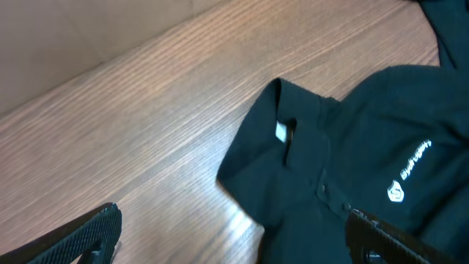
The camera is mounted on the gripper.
**How far in front of the end effector tip, along its axis, is the white tag seen at x=281, y=129?**
19.7 centimeters ahead.

**Looking down from my wrist, is the small white logo seen at x=394, y=190 off to my left? Answer yes or no.**
no

**Checking: how far is the small white logo seen at x=394, y=190 from my camera right now?**
Somewhere near 28.8 centimeters.

**Are the gripper and the white tag seen at x=281, y=129 aligned to within 5 centimeters? Answer yes or no.**
no

